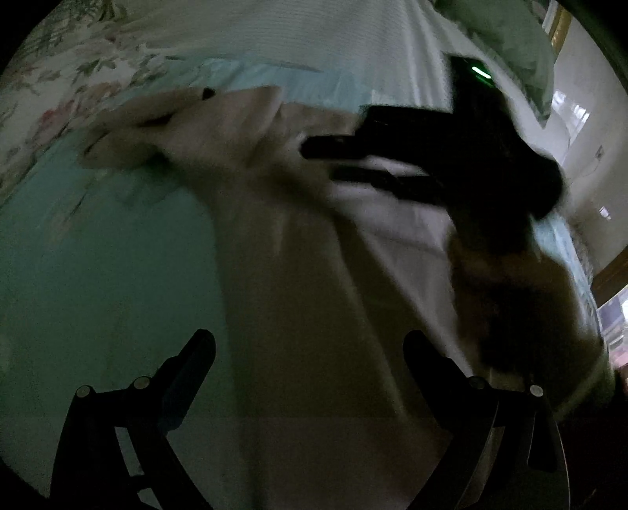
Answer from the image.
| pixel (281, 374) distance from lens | 0.139 metres |
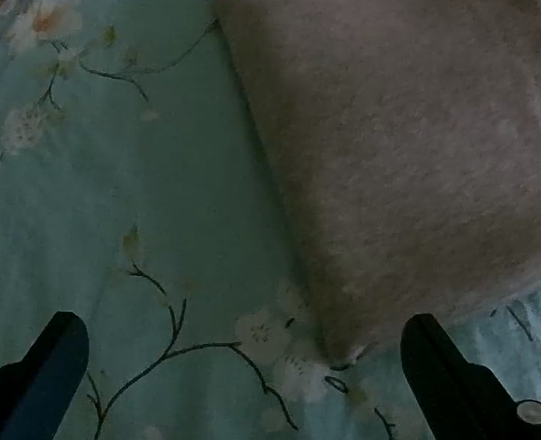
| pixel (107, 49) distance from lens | 0.344 metres |
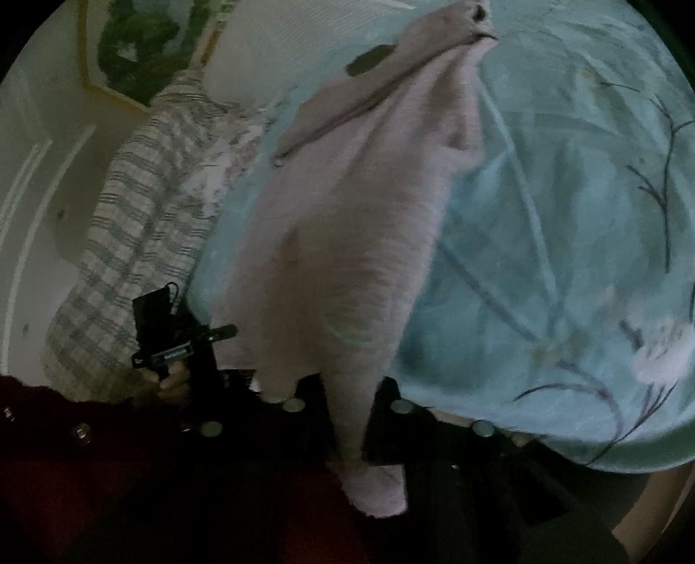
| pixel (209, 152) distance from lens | 0.770 metres |
